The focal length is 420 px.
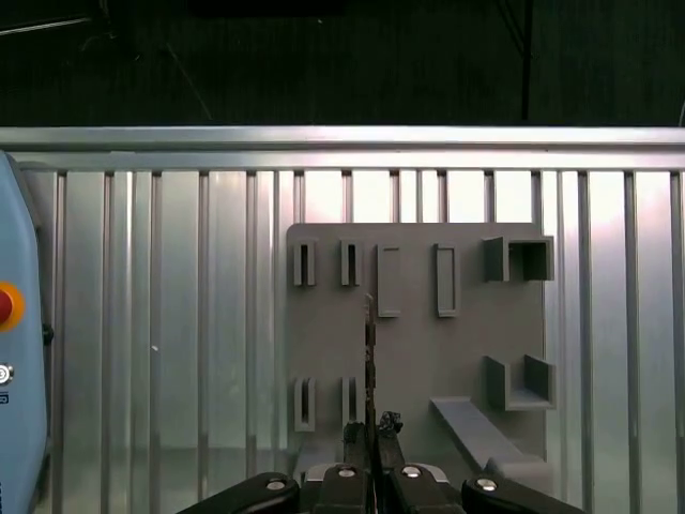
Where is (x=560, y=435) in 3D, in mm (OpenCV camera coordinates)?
(181, 144, 348)

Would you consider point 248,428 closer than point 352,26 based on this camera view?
Yes

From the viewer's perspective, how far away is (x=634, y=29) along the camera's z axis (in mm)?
1172

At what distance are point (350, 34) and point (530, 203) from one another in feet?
3.280

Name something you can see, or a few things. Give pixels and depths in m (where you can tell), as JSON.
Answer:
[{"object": "stick", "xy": [369, 353]}, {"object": "grey holder plate", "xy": [428, 343], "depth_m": 0.341}]

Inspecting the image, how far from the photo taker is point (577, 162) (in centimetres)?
35.4

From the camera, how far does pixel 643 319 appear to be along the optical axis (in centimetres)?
35.1

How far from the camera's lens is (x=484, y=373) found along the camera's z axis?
34.1 centimetres

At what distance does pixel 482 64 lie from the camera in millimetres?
1155

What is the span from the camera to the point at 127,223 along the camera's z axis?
348 mm

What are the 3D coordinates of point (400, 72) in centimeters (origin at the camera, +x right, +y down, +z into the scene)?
(15.9, -51.7, 115.2)

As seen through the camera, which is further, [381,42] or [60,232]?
[381,42]

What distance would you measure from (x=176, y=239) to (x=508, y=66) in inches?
44.42

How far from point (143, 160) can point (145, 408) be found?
20.5 centimetres

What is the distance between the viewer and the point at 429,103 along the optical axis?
1146mm

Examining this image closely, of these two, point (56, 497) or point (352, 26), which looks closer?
point (56, 497)

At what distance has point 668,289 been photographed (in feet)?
1.153

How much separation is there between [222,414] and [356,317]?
13.7cm
